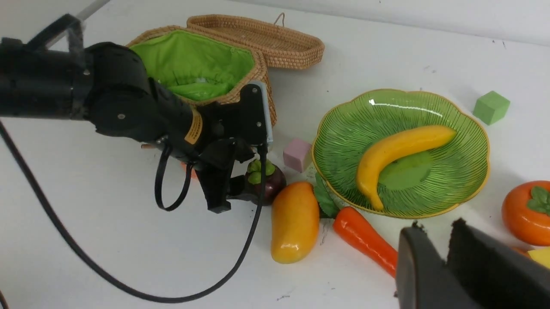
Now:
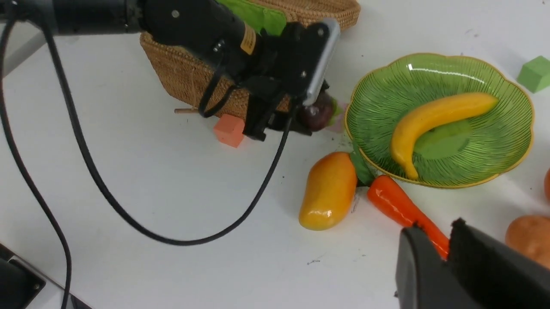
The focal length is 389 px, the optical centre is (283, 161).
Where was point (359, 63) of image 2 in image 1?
[324, 98]
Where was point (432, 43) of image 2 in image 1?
[393, 78]
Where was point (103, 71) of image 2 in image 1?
hidden
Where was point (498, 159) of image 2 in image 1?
[458, 188]
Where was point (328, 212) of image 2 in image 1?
[296, 245]
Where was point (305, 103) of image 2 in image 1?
moved
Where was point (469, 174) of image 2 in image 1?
[431, 204]
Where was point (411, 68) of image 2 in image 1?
[374, 103]
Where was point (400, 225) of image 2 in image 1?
[368, 257]
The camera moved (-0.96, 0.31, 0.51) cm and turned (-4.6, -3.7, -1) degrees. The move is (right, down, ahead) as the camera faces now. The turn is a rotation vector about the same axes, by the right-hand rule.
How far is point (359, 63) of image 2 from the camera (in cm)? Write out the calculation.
Match in image 1: (324, 98)
Lens distortion: small
Without the rotation = (324, 98) rotated by (4.6, 3.7, 1) degrees = (352, 66)
Parallax in x = 352 − 359 = -7 px, too small to triangulate
Estimated depth ≈ 69.6 cm
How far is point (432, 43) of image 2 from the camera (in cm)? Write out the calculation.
Match in image 1: (393, 78)
Lens distortion: small
Without the rotation = (393, 78) rotated by (4.6, 3.7, 1) degrees = (425, 45)
Parallax in x = 425 − 432 = -7 px, too small to triangulate
Estimated depth ≈ 69.2 cm
